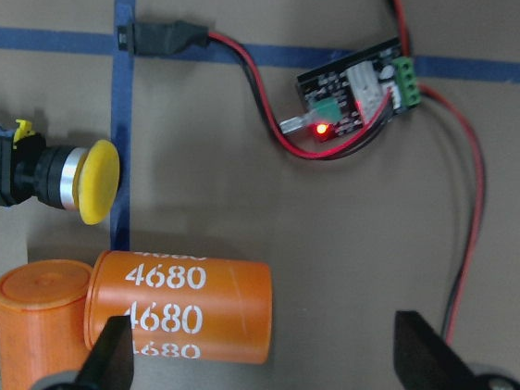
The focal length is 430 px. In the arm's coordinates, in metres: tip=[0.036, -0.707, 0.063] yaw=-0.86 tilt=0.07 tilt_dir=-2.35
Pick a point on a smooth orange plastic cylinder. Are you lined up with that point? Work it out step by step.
Smooth orange plastic cylinder: at (191, 307)
Spot straight below the gripper: (253, 280)
Offset right in the picture ≈ -0.028 m
Offset up in the picture ≈ -0.008 m
Picture right, in the arm's axes = (cos(yaw), sin(yaw)) = (cos(-0.86), sin(-0.86)) = (0.652, -0.758)
Picture up, in the arm's axes = (-sin(yaw), cos(yaw)) = (0.758, 0.652)
Move = offset right · picture right + offset up · picture up = -0.028 · (0.652, -0.758) + (-0.008) · (0.758, 0.652) = (-0.024, 0.016) m
New position = tip + move = (0.036, -0.707) + (-0.024, 0.016) = (0.012, -0.691) m
Distance to move = √((-0.024)² + 0.016²) = 0.029 m
Lined up (within 0.02 m)? 0.029 ≥ 0.02, so no
